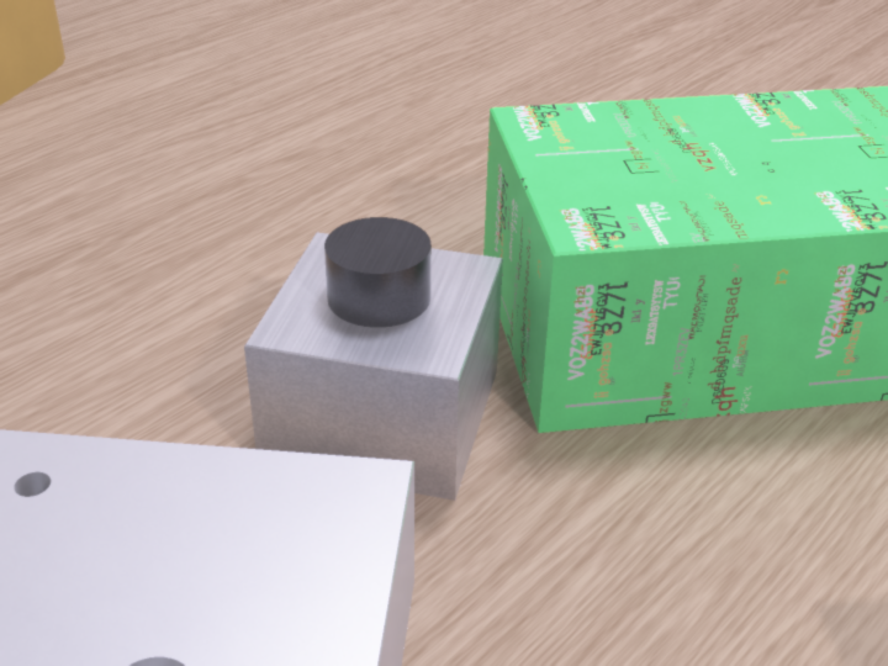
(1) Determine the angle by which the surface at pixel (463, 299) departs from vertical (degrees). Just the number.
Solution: 90
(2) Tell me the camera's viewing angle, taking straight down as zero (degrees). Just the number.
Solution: 54
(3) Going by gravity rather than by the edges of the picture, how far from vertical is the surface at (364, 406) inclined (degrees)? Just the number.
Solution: 0
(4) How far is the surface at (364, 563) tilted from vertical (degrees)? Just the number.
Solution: 90
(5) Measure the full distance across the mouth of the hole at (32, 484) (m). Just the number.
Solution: 0.01
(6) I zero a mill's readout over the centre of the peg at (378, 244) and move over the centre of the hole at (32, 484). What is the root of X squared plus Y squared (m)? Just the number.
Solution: 0.12
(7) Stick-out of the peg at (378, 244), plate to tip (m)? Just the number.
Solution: 0.02
